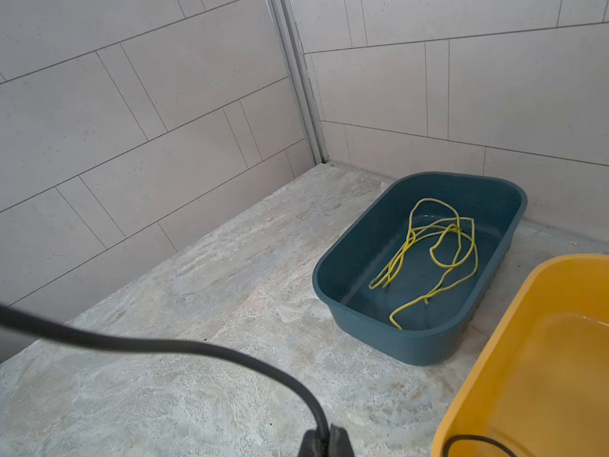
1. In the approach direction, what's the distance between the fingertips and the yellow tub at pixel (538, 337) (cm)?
16.6 cm.
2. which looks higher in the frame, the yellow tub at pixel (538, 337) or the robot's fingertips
The yellow tub at pixel (538, 337).
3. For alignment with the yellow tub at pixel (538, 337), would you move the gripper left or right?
Right.
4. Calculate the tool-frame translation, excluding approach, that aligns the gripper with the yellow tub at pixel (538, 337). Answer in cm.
19.8 cm to the right, 9.4 cm down.
